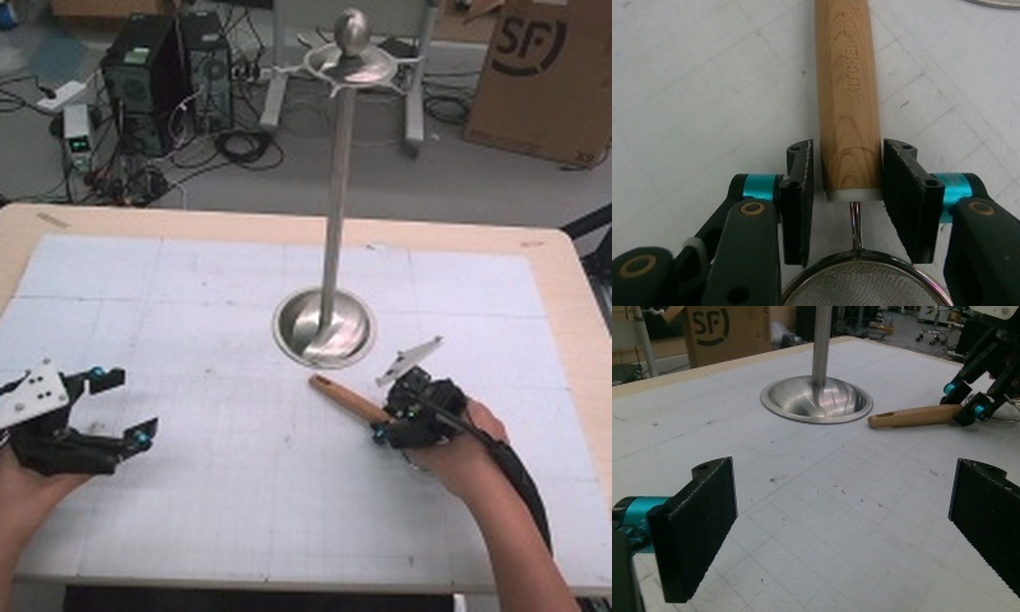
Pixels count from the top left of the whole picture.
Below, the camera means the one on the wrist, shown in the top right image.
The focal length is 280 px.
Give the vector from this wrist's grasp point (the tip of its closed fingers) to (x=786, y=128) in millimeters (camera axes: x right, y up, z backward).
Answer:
(-23, 17, -3)

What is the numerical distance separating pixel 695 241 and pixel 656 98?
82mm

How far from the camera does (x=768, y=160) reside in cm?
11.2

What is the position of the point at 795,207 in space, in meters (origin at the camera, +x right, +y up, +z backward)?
(-0.005, -0.013, -0.068)

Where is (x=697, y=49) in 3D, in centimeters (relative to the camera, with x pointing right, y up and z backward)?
(-5.1, 4.5, -12.1)

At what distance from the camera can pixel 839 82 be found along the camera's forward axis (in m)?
0.099

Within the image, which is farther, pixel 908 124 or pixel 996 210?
pixel 908 124

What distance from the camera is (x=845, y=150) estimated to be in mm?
91

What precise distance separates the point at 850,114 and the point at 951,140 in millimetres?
49

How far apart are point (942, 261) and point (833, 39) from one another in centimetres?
8.5

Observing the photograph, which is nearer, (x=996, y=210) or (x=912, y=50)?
(x=996, y=210)

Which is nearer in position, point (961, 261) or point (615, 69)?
point (961, 261)

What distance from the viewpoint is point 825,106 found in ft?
0.345

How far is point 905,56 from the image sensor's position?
12.2cm

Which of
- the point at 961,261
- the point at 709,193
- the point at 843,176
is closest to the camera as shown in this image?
the point at 961,261

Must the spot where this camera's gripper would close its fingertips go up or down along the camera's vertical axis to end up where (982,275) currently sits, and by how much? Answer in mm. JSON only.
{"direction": "down", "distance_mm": 16}

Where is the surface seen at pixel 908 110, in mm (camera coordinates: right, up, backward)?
(39, 18, -117)

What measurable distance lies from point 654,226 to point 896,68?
11.8 centimetres

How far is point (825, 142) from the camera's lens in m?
0.094

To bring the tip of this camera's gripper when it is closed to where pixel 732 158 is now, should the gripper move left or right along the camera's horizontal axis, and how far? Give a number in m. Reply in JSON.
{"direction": "left", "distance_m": 0.044}

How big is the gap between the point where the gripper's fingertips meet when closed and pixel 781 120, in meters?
0.032

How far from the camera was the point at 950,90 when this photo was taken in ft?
0.390

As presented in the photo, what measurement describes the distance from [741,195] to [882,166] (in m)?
0.047

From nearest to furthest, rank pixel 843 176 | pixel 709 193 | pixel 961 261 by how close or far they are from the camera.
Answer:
1. pixel 961 261
2. pixel 843 176
3. pixel 709 193

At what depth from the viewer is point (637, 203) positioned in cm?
10.9

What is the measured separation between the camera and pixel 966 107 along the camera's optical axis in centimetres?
11.7

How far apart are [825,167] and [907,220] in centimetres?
3.1
